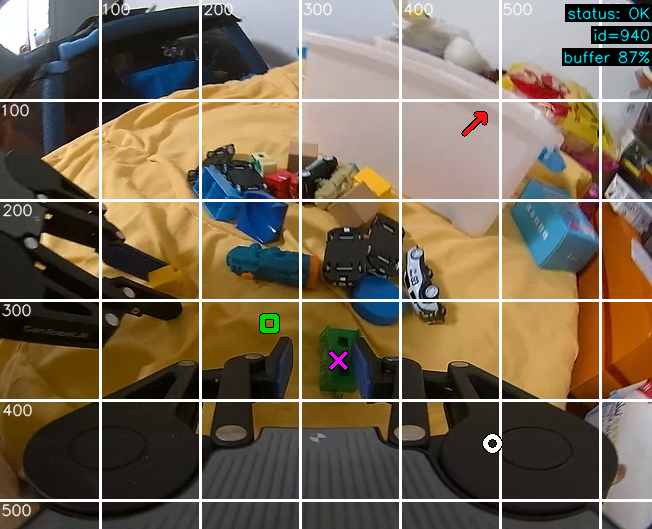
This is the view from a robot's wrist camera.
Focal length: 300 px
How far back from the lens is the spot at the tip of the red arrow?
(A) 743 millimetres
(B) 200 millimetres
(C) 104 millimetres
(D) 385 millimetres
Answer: B
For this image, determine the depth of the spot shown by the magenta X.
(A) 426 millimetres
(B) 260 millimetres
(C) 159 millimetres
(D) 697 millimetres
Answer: C
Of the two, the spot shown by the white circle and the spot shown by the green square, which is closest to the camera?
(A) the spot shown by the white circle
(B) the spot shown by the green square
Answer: A
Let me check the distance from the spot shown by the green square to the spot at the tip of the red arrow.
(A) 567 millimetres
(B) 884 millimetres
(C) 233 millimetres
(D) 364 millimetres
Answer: C
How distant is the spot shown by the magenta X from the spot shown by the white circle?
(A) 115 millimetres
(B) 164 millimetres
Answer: A
